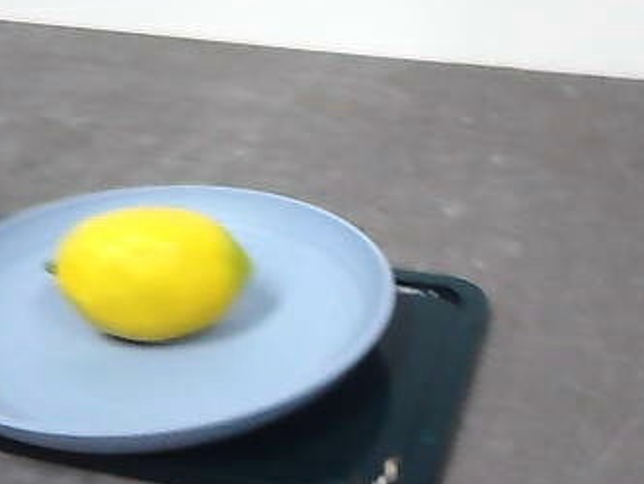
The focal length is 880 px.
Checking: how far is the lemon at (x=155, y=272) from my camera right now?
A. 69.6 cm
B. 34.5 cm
B.
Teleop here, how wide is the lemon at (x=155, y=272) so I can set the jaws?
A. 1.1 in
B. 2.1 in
B.
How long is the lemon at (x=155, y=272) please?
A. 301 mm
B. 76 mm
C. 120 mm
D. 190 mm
B.
